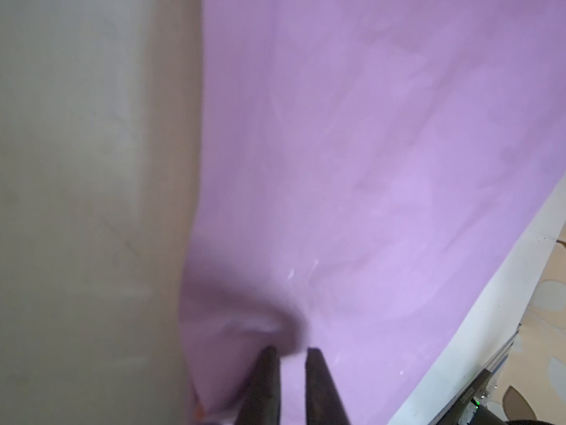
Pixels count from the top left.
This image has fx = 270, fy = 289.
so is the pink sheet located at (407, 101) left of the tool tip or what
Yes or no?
No
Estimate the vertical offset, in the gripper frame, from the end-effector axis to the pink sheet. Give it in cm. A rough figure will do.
8 cm up
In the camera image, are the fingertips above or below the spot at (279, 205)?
Below
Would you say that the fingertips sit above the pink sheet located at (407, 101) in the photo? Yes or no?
No
